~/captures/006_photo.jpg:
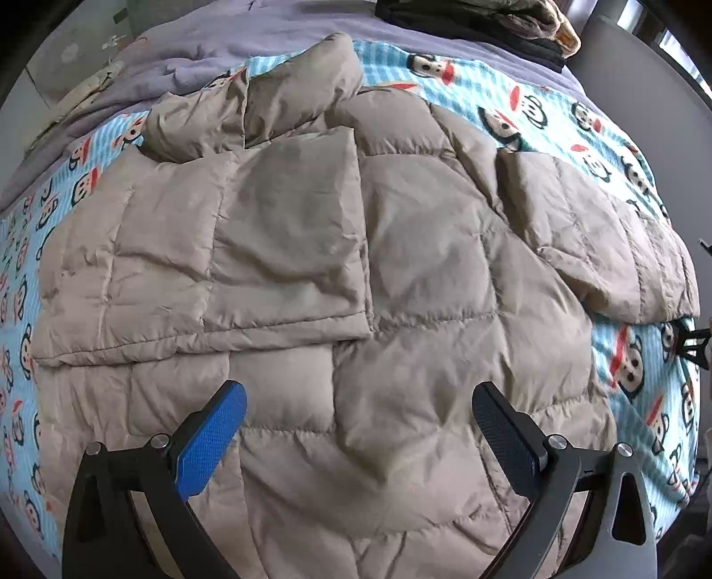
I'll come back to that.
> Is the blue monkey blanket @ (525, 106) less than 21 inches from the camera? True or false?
true
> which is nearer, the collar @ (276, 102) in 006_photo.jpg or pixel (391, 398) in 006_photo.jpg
pixel (391, 398) in 006_photo.jpg
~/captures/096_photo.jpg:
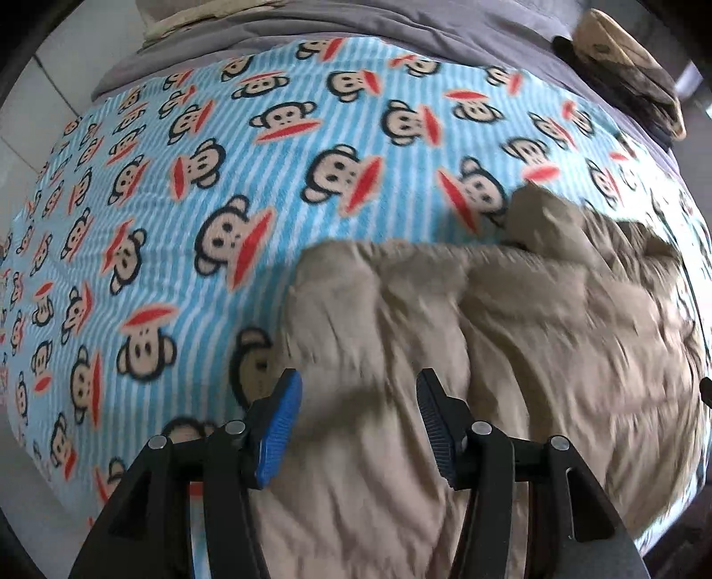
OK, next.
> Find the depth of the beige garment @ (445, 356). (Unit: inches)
5.5
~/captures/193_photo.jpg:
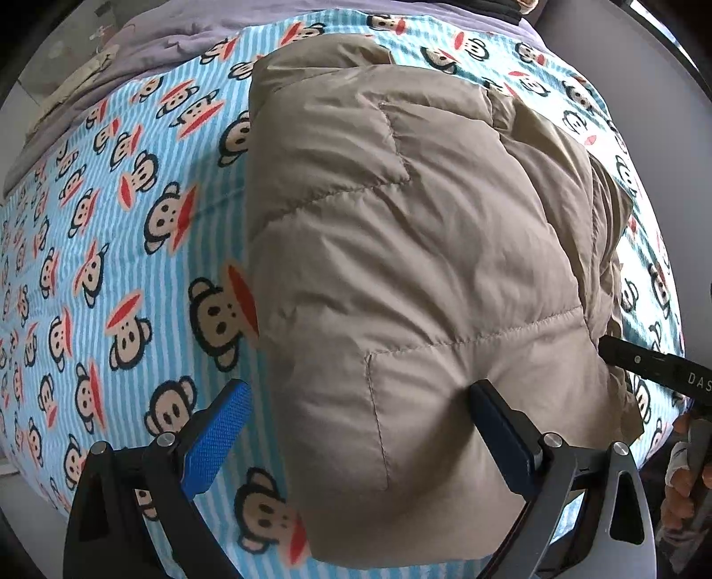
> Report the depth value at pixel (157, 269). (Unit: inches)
8.3
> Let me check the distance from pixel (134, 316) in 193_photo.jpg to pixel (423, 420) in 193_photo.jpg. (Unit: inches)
10.7
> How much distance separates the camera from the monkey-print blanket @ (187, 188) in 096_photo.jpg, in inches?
8.9
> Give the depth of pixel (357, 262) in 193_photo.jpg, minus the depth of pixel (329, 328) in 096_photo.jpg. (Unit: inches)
-2.0
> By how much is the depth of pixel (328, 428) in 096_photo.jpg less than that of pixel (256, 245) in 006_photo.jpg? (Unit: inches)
1.0
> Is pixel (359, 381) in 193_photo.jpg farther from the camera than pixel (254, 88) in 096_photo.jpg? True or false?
false
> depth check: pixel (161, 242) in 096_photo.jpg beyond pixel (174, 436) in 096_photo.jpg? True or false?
true
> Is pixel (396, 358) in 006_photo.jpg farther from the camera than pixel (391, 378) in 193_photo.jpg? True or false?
true
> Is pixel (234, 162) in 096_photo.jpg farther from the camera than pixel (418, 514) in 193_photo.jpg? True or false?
true
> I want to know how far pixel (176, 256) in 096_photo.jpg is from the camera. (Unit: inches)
8.2
